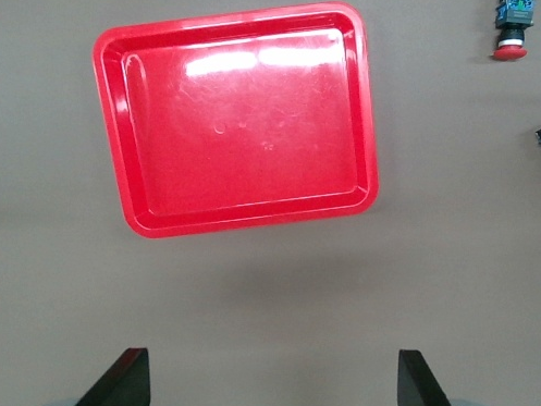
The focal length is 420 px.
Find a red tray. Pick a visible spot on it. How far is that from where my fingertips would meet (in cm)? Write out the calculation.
Where the fingertips would meet: at (275, 359), depth ≈ 16.4 cm
Red tray: at (240, 119), depth ≈ 55.1 cm
Ahead = object depth - fingertip depth = 55.1 - 16.4 = 38.7 cm
Right of the fingertips ≈ -7.0 cm
Down from the fingertips ≈ -16.7 cm
Straight-line distance = √(ahead² + right² + down²) = √(38.7² + (-7.0)² + (-16.7)²) = 42.7 cm
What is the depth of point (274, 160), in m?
0.563
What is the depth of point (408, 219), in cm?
58.4
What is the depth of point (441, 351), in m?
0.624
